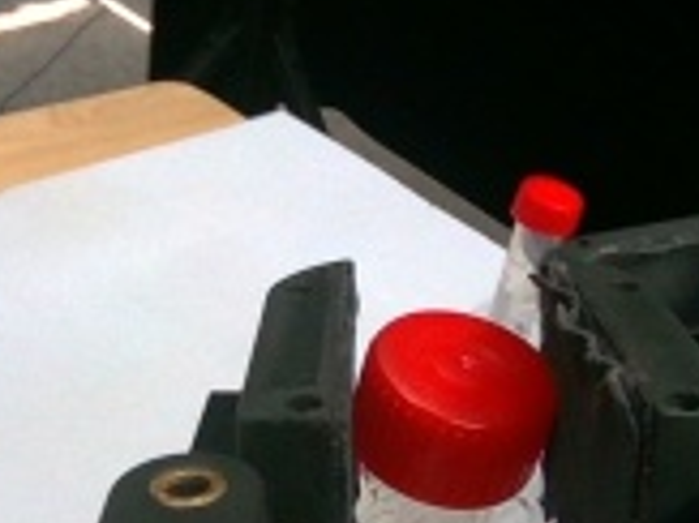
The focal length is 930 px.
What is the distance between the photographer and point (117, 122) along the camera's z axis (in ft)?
1.928

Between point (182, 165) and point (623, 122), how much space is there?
2.269 ft

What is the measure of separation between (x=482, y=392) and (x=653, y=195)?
1.040 metres

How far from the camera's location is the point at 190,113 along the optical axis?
61.6 centimetres

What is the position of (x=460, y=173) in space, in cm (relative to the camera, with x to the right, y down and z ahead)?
(15.5, -12.1, 129.9)

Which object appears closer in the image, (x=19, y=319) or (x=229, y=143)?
(x=19, y=319)

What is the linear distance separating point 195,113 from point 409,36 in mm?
739

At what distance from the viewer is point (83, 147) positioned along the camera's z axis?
55.3cm

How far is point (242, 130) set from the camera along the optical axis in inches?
22.48

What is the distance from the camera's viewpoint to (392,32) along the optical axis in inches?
52.08

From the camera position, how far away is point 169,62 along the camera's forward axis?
1.579m

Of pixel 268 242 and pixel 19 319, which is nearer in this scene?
pixel 19 319

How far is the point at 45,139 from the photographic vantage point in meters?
0.550

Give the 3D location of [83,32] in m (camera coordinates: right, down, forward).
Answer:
(-0.590, -0.508, 2.099)

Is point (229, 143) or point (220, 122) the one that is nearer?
point (229, 143)

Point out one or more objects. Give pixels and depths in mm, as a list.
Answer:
- red cap (456, 400): 87 mm

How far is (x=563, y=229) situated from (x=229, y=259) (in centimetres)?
20.4

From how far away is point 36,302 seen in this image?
40.3 cm
